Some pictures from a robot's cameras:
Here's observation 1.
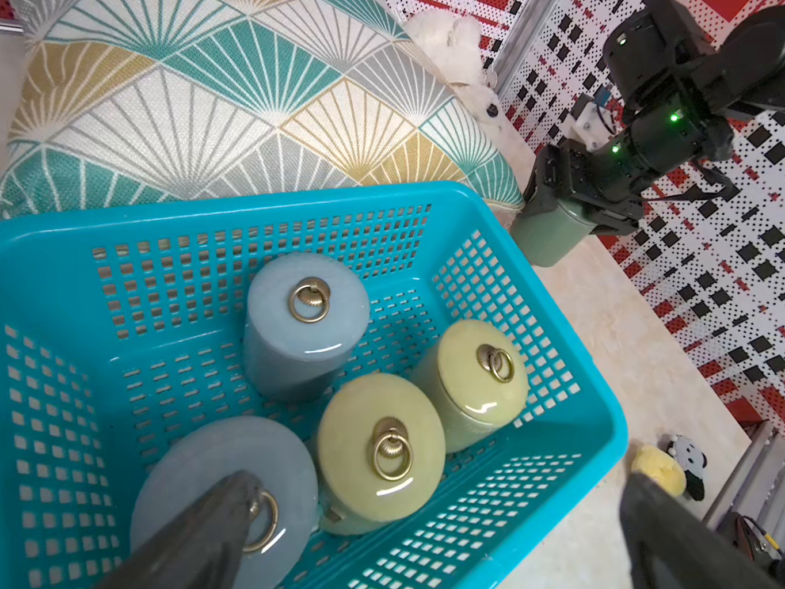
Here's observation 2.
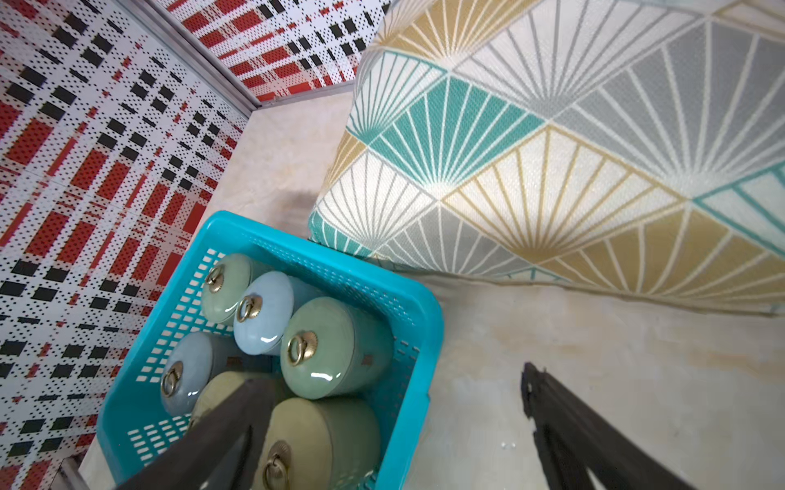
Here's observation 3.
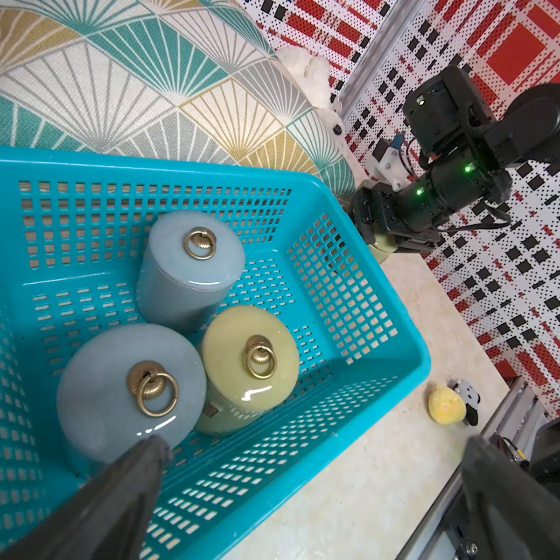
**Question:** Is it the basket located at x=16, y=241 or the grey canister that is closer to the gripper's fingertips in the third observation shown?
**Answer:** The grey canister.

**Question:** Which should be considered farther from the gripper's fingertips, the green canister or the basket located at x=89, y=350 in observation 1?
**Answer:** The basket.

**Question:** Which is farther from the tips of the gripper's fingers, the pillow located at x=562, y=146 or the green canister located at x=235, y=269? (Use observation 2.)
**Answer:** The green canister.

